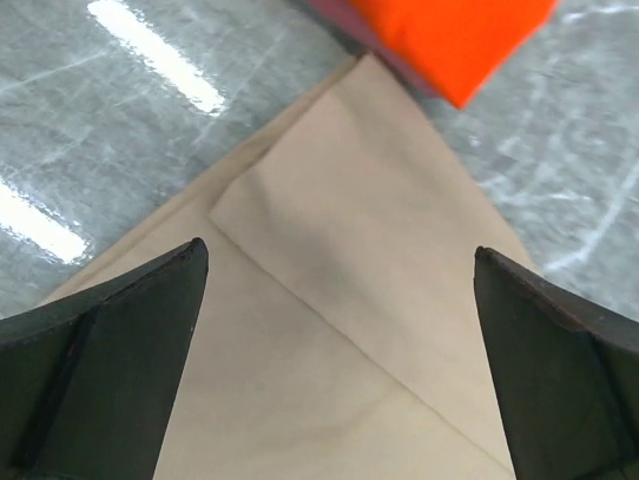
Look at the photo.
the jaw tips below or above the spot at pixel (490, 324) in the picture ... above
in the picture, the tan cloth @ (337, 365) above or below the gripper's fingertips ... below
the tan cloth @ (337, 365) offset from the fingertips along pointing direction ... 2.7 centimeters
